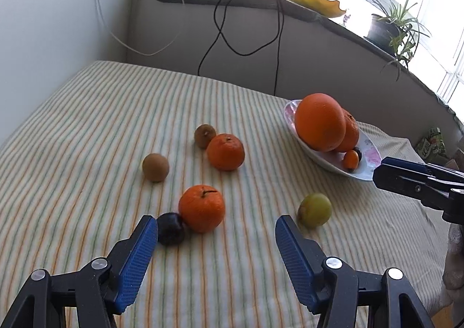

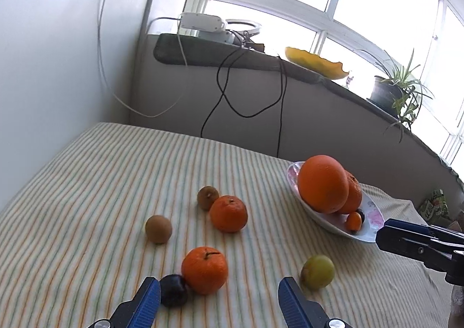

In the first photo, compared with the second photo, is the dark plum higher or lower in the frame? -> Higher.
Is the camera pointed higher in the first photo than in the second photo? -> No.
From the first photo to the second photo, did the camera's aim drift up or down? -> Up.
